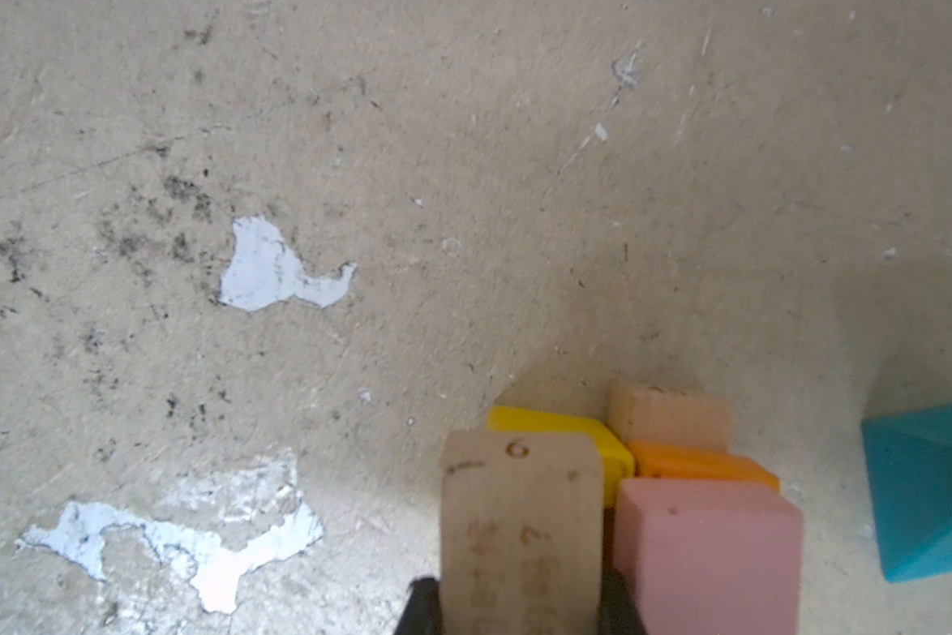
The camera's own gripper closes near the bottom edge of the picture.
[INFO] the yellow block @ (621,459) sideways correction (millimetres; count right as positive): +25
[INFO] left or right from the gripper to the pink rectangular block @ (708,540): right
